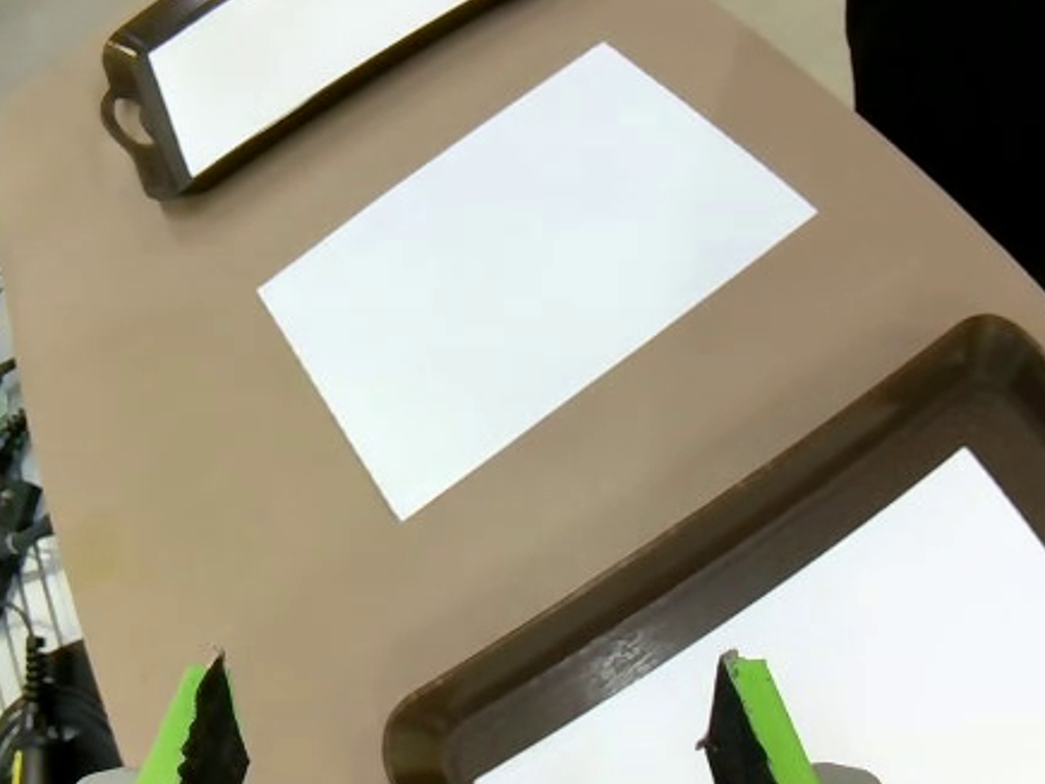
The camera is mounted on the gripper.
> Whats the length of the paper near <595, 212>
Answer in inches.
11.9 inches.
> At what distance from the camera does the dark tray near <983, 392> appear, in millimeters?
396 millimeters.
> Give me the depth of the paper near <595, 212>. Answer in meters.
0.520 meters.
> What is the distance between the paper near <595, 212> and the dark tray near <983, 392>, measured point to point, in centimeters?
25.3 centimeters.
